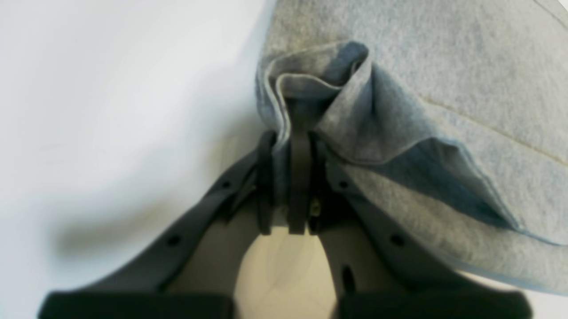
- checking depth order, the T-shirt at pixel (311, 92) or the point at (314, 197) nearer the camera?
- the point at (314, 197)
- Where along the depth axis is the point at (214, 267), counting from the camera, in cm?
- roughly 7.0 cm
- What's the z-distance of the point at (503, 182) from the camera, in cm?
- roughly 14.7 cm
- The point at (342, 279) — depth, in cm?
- roughly 8.3 cm
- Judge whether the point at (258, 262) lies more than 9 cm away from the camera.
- yep
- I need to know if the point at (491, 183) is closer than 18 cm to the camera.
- yep
